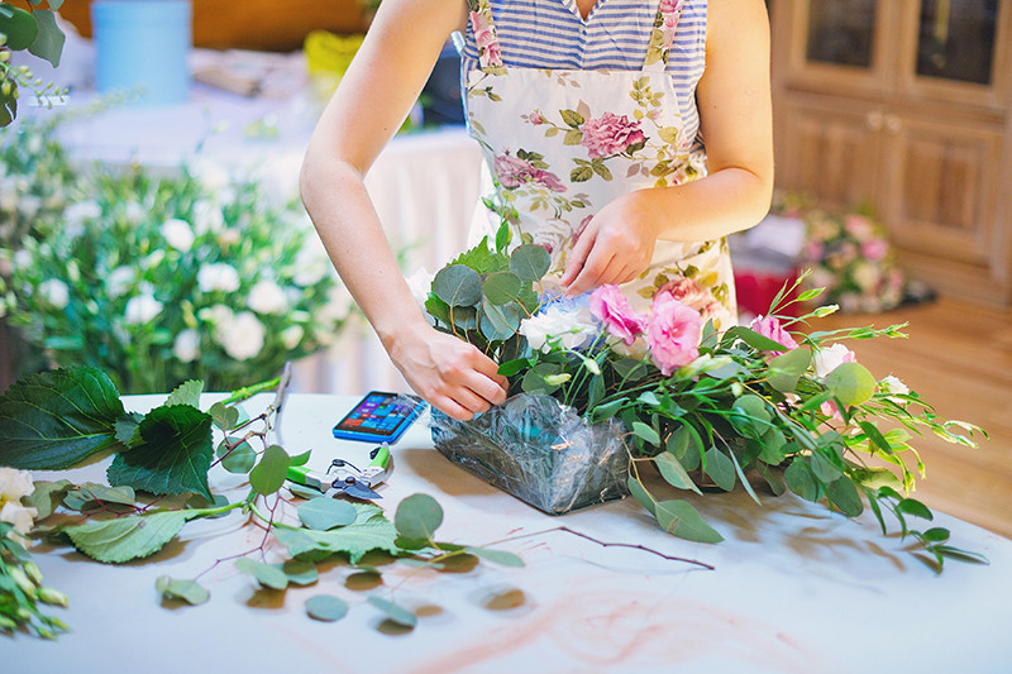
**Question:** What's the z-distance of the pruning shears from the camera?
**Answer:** 6.7 feet

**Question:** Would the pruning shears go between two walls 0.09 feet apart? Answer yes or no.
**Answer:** No

